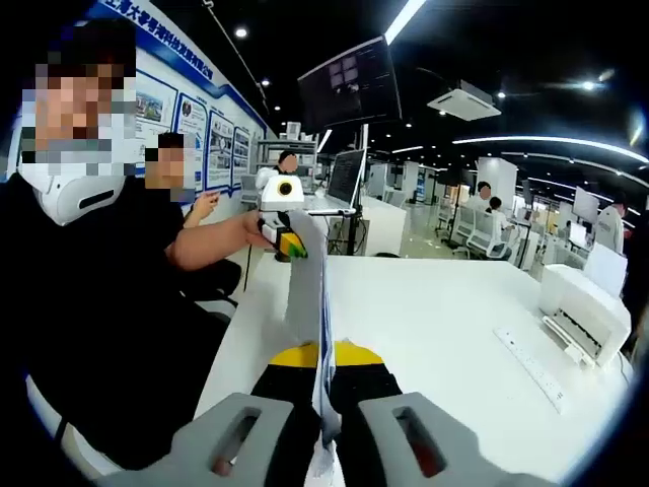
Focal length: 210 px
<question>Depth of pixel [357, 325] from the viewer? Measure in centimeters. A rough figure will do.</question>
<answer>40 centimeters.</answer>
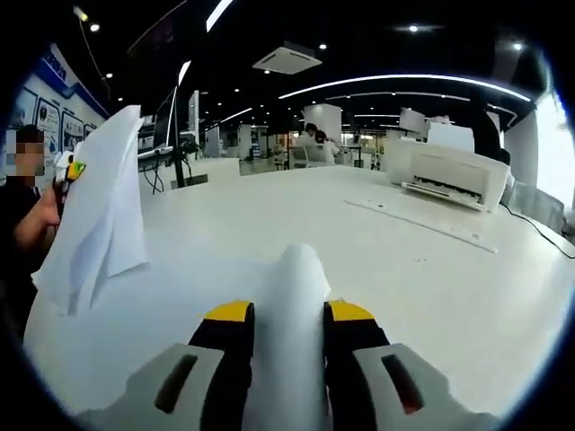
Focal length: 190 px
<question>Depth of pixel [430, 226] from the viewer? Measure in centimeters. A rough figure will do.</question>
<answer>24 centimeters.</answer>
